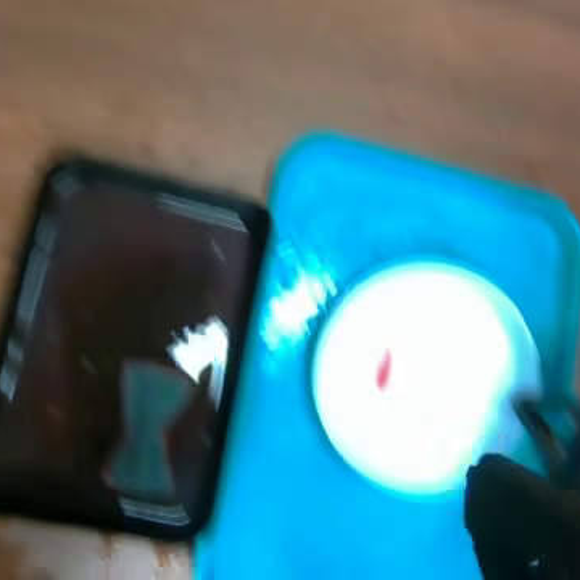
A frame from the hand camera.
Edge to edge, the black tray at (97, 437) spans 7.5 inches.
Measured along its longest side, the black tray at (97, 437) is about 11.2 inches.
